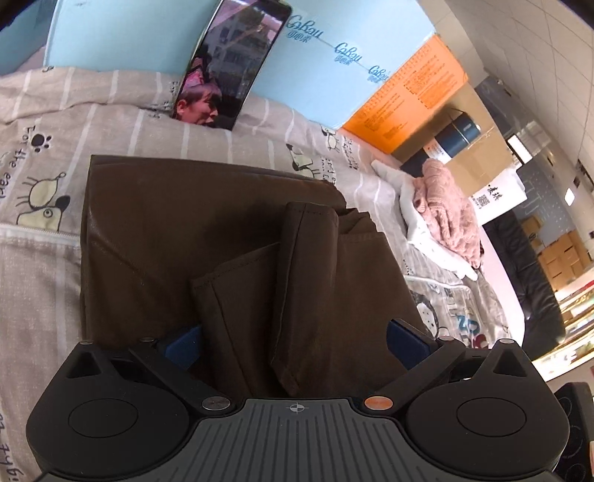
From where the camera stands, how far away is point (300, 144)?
0.36m

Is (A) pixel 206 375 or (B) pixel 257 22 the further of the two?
(B) pixel 257 22

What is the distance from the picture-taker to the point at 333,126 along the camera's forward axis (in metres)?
0.46

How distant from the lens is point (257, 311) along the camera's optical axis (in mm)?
147

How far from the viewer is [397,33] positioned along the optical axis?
0.29 meters

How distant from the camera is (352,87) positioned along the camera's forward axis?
0.38m

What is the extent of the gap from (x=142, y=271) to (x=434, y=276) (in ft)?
1.31

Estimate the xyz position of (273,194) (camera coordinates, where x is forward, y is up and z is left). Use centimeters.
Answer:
(20.6, 4.6, 1.9)

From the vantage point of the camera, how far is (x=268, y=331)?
146 mm

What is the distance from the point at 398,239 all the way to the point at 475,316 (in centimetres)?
22.5

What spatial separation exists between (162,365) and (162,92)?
253 mm

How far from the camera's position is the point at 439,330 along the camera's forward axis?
0.33 meters

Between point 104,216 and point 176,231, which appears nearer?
point 104,216

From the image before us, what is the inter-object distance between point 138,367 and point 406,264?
35.2 cm

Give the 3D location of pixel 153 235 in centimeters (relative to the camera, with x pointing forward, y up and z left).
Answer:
(15.2, 1.2, 8.8)

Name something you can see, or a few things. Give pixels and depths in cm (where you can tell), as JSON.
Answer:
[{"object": "light blue foam board", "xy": [130, 33]}, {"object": "grey striped cartoon-print bedsheet", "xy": [44, 156]}, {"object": "phone", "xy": [230, 62], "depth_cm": 22.1}, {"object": "white garment", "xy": [415, 219], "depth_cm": 39.6}, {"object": "pink knit", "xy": [449, 207], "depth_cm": 41.2}]

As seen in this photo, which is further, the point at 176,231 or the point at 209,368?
the point at 176,231

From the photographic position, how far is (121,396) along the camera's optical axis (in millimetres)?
54
